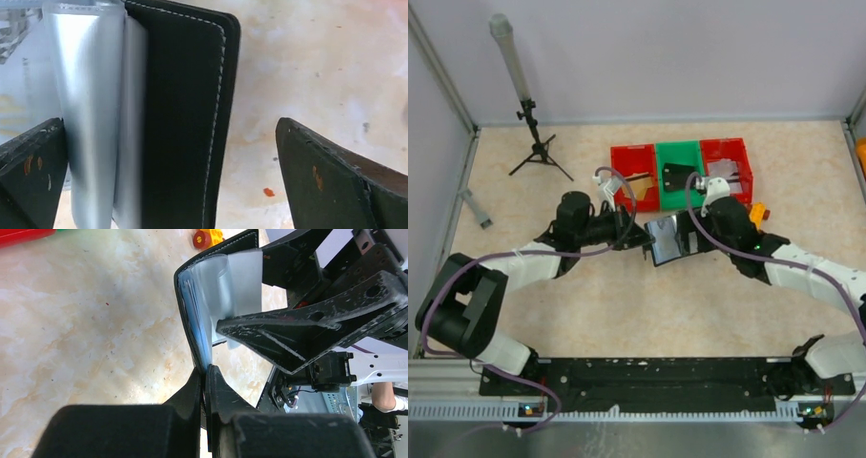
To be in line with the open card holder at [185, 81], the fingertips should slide 0.2 in right.
